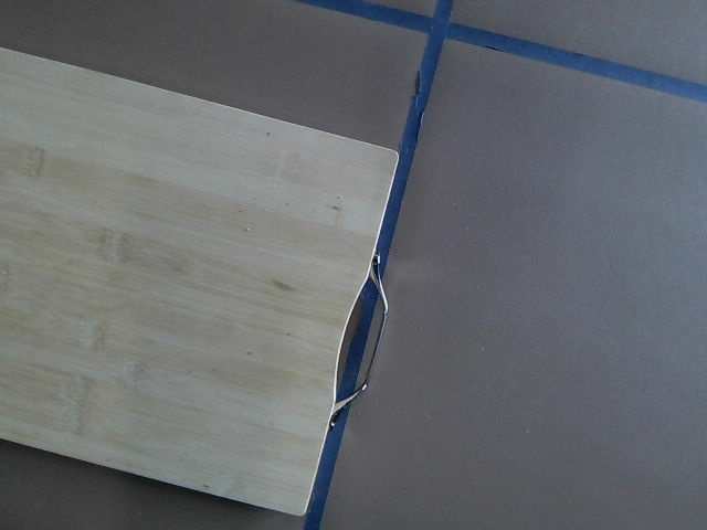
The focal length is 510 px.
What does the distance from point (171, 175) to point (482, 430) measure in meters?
0.261

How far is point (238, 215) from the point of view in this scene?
0.322m

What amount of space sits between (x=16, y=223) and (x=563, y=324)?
0.359m

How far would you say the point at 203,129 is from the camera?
321 mm

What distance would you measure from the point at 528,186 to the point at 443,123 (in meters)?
0.069

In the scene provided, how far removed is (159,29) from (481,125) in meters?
0.217

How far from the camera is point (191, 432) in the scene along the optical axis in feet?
1.079

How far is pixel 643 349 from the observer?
0.337 metres

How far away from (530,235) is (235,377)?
0.212 meters

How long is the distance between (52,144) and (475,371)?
30.8 centimetres

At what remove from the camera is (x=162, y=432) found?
329mm

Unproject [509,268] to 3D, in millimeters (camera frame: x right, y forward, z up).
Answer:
(102, 335, -4)

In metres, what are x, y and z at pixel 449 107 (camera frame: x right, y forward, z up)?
(0.061, 0.331, 0.101)

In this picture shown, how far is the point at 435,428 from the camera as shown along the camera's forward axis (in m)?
0.339

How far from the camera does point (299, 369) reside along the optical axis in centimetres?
32.7

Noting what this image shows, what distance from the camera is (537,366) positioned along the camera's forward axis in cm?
33.8

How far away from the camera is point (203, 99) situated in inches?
12.65

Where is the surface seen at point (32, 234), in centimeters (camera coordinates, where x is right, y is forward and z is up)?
(-20.5, 32.3, 1.8)
